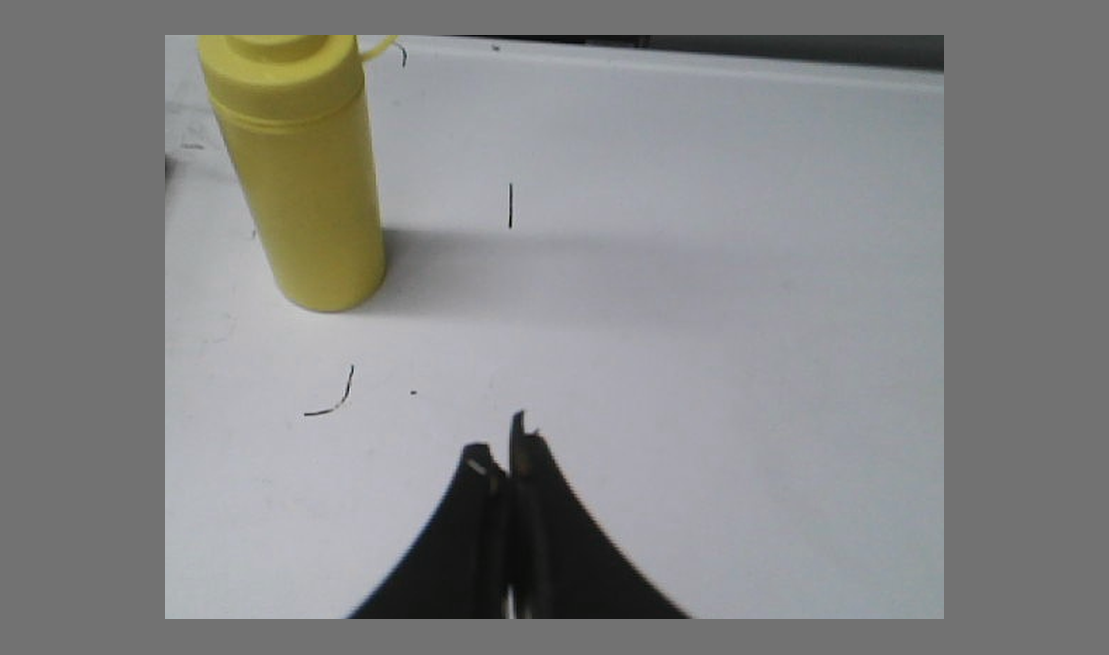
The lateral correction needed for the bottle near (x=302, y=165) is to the left.
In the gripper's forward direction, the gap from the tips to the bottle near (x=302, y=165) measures 0.197 m.
